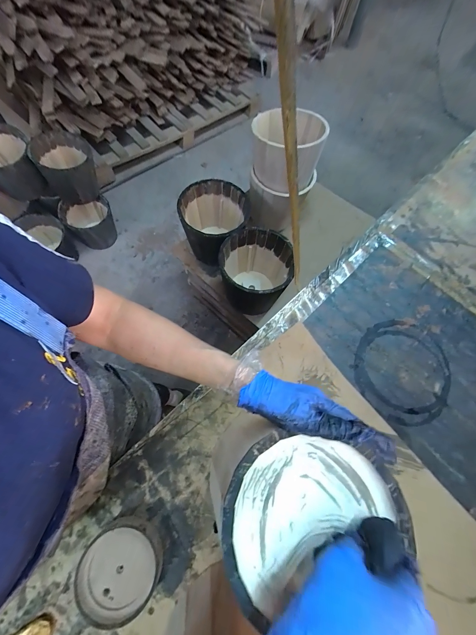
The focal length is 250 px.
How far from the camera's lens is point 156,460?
421 mm

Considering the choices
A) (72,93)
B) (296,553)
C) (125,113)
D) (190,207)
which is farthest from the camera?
(125,113)

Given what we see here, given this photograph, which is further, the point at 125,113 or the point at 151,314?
the point at 125,113

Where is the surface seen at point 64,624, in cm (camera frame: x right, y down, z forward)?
(-23.6, 41.8, 34.1)

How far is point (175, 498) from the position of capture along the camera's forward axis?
406 millimetres

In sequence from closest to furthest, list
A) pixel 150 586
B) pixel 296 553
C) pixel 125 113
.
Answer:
1. pixel 296 553
2. pixel 150 586
3. pixel 125 113

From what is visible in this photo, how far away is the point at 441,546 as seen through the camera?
1.281ft

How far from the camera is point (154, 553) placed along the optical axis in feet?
1.17

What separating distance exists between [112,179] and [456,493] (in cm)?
178.8

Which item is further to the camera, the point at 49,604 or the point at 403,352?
the point at 403,352

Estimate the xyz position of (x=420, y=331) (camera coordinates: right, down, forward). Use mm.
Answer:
(372, 29, 510)

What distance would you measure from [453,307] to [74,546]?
0.80 m

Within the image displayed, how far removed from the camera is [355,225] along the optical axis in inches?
38.52

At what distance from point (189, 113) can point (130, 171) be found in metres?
0.61

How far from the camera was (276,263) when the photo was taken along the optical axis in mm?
826

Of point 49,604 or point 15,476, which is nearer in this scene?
point 15,476

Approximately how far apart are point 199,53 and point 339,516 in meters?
2.05

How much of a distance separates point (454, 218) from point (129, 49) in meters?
1.67

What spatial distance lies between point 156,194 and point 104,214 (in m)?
0.34

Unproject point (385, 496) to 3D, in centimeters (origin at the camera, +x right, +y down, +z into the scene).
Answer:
(14.5, 17.6, 24.7)

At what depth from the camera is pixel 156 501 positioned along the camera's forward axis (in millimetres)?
403

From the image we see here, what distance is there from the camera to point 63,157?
3.729ft

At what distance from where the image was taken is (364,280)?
548 millimetres
